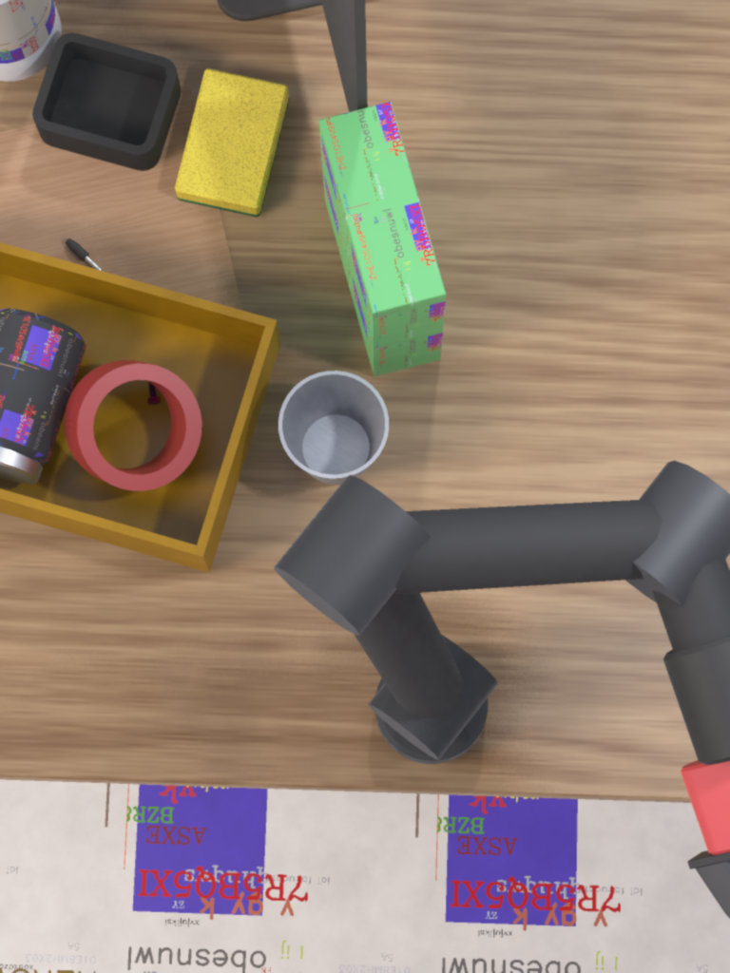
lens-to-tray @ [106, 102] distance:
2.0 metres
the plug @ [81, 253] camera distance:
2.0 metres
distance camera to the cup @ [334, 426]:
2.0 metres
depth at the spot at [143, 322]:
2.0 metres
